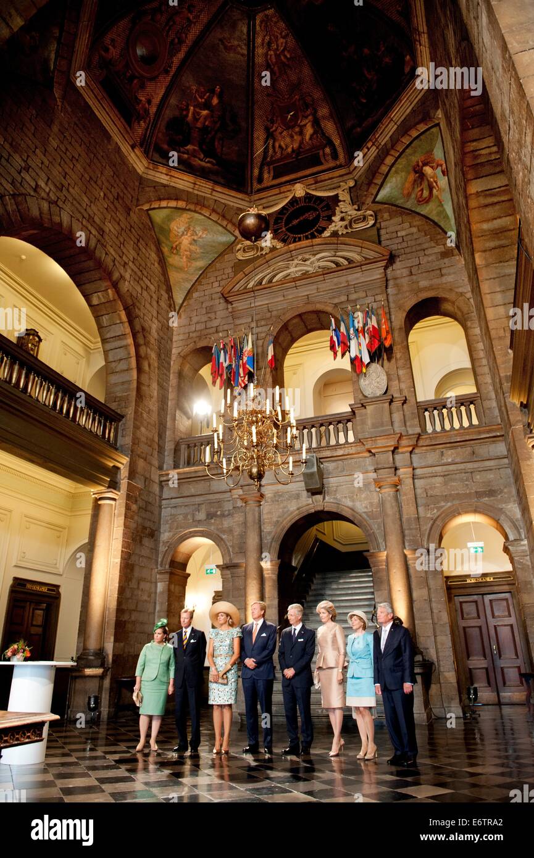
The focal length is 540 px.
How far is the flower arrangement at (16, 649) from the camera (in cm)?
709.4
